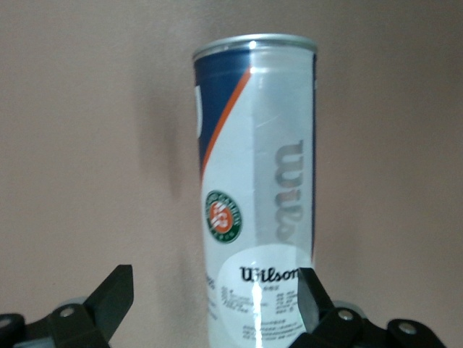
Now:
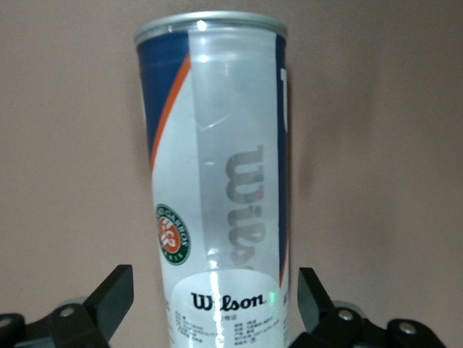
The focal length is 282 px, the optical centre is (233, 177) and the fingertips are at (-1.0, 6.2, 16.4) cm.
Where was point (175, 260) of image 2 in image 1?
[226, 239]
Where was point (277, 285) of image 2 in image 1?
[309, 260]
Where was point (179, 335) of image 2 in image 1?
[224, 309]
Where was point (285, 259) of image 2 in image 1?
[315, 238]
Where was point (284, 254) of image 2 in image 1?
[315, 233]
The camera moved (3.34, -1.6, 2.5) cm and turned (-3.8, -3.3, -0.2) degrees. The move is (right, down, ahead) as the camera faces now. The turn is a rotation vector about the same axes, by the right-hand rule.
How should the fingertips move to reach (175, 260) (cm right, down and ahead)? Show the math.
Match in image 1: (226, 239)
Lens distortion: small
Without the rotation = (226, 239) rotated by (3.8, 3.3, 0.2) degrees = (242, 220)
Disparity in x = 242 - 175 = 67 px
Pixels from centre = 242 - 233 = 9 px
Depth = (focal length · move right - pixels from centre · move ahead) / disparity = (282 · 3.34 - 9 · 2.5) / 67 = (941.88 - 22.5) / 67 = 919.38 / 67 = 13.7 cm
Right of the camera = (x - centre x) · depth / focal length = (175 - 233) · 13.7 / 282 = -2.8 cm
Down from the camera = (y - centre y) · depth / focal length = (260 - 177) · 13.7 / 282 = 4.0 cm
Offset = (right, down, depth) - fingertips = (-2.8, 4.0, 13.7) - (-1.0, 6.2, 16.4) = (-1.8, -2.2, -2.7) cm
Between the fingers? no
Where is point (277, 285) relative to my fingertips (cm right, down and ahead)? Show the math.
Match in image 1: (309, 260)
Lens distortion: small
Without the rotation = (309, 260) rotated by (3.8, 3.3, 0.2) degrees = (325, 242)
Disparity in x = 325 - 277 = 48 px
Pixels from centre = 325 - 233 = 92 px
Depth = (focal length · move right - pixels from centre · move ahead) / disparity = (282 · 3.34 - 92 · 2.5) / 48 = (941.88 - 230) / 48 = 711.88 / 48 = 14.8 cm
Right of the camera = (x - centre x) · depth / focal length = (277 - 233) · 14.8 / 282 = 2.3 cm
Down from the camera = (y - centre y) · depth / focal length = (285 - 177) · 14.8 / 282 = 5.7 cm
Offset = (right, down, depth) - fingertips = (2.3, 5.7, 14.8) - (-1.0, 6.2, 16.4) = (3.3, -0.5, -1.6) cm
Between the fingers? maybe
